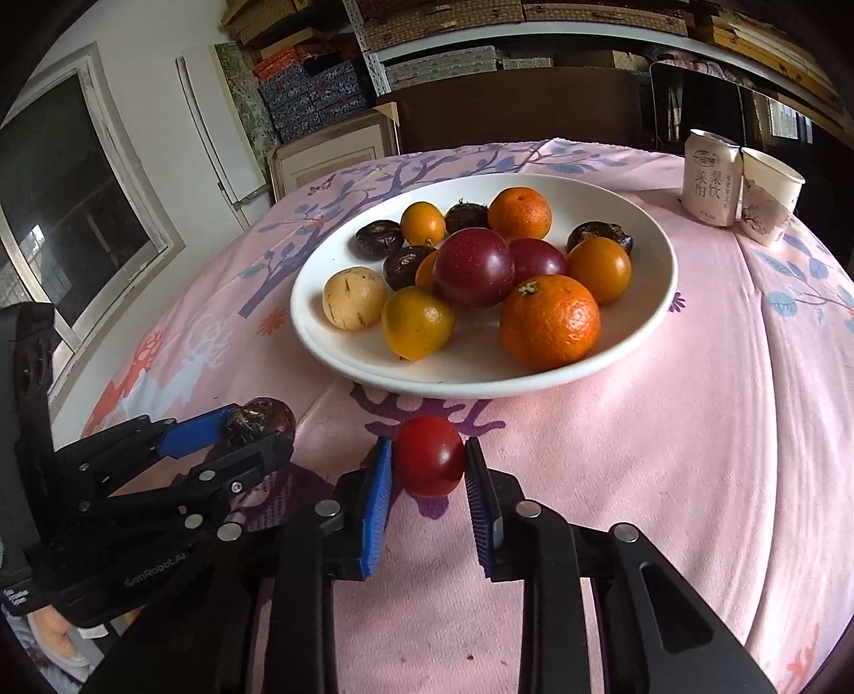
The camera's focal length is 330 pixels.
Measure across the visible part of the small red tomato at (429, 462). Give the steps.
Actual size ≈ 3.2 cm
Opposite edges: (428, 415), (431, 498)
Apparent size = √((431 − 428)² + (498 − 415)²) = 83 px
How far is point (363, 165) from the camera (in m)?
0.52
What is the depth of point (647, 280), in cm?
15.4
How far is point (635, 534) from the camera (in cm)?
6.1
